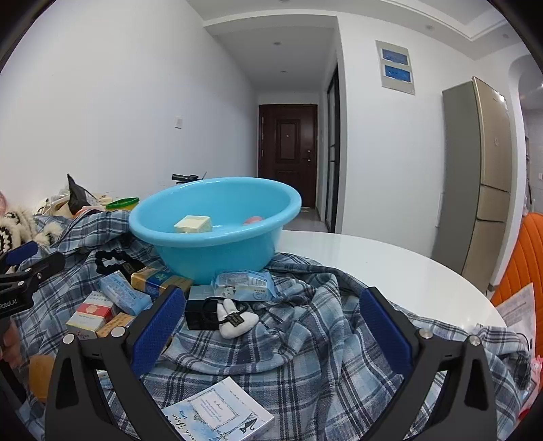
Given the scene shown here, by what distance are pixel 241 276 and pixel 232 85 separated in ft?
9.34

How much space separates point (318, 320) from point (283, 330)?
4.3 cm

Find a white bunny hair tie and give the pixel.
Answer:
(236, 321)

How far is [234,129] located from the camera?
2581 millimetres

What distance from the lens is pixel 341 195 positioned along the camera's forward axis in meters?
1.66

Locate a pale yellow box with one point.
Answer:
(193,224)

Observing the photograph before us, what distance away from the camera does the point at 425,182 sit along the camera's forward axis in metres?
1.38

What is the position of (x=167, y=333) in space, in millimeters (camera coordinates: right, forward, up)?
(-46, 77, -48)

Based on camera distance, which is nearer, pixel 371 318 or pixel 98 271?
pixel 371 318

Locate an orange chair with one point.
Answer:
(523, 258)

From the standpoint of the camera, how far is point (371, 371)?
0.478 ft

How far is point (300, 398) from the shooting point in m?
0.14

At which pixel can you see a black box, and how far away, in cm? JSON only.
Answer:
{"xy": [202, 315], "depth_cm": 21.6}

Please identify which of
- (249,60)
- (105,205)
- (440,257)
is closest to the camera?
(105,205)

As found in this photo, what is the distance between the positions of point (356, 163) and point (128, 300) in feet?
5.29

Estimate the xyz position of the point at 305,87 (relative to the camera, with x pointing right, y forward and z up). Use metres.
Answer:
(0.680, 3.284, 2.672)

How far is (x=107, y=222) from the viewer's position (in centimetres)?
31.4

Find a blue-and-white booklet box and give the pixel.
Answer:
[221, 410]

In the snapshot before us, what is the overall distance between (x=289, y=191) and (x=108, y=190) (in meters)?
0.95

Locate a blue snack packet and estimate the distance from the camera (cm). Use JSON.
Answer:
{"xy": [244, 285], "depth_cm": 25.1}

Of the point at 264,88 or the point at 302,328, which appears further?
the point at 264,88

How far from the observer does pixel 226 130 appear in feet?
7.66

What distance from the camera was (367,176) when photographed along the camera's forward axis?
4.818 ft
